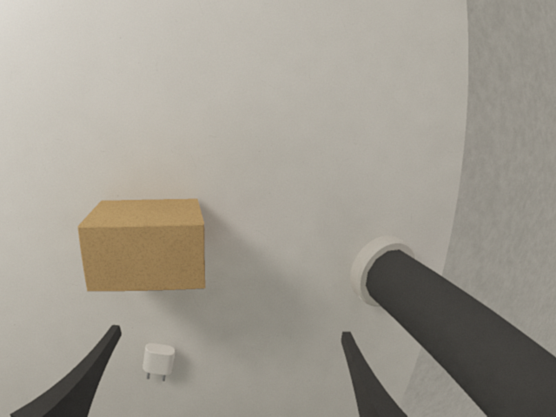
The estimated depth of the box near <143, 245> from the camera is 22.8 centimeters.
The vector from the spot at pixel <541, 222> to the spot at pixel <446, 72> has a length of 235.4 centimeters.
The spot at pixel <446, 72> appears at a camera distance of 36.4 centimeters.
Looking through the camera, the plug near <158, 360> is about 32.7 centimeters away.
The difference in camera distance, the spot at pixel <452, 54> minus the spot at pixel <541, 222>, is -156.2 centimeters.
